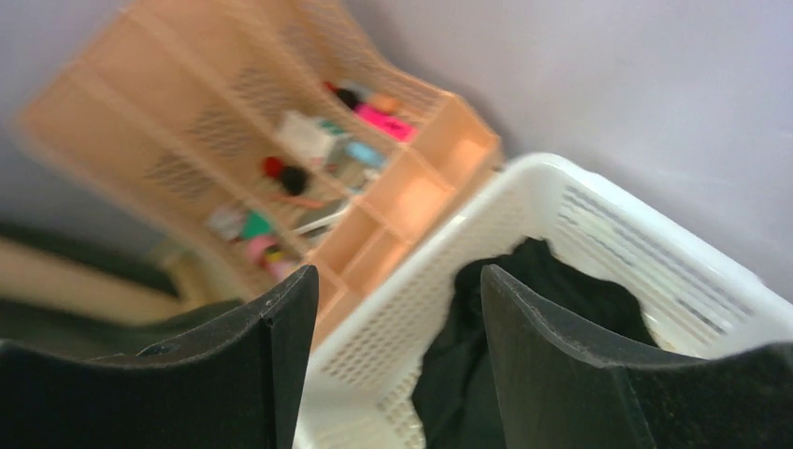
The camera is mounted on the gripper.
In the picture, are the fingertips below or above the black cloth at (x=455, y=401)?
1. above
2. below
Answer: 1.
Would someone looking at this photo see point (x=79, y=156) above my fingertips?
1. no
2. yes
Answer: 2.
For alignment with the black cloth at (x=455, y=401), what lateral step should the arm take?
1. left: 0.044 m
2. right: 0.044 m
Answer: 2.
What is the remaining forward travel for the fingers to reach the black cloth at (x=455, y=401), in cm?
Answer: 1.8 cm
